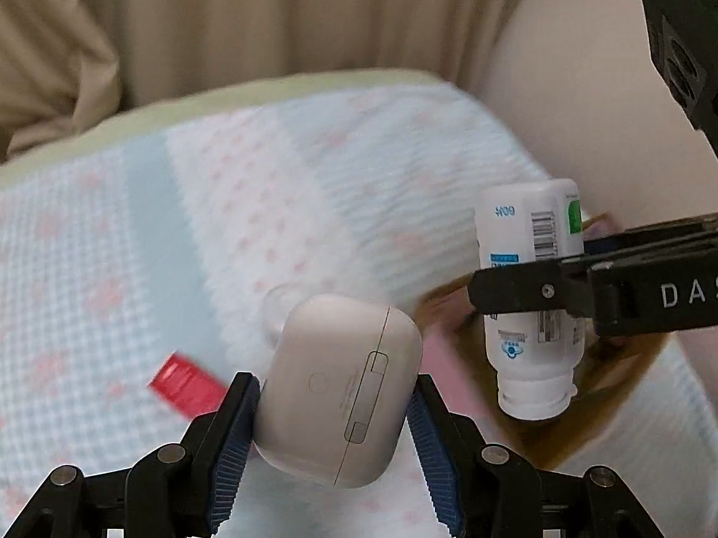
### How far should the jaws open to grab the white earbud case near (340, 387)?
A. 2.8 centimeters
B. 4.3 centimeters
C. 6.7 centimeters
B

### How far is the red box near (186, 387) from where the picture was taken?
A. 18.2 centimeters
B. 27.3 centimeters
B

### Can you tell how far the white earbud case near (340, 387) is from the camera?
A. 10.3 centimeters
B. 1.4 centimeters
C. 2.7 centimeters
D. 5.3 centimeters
A

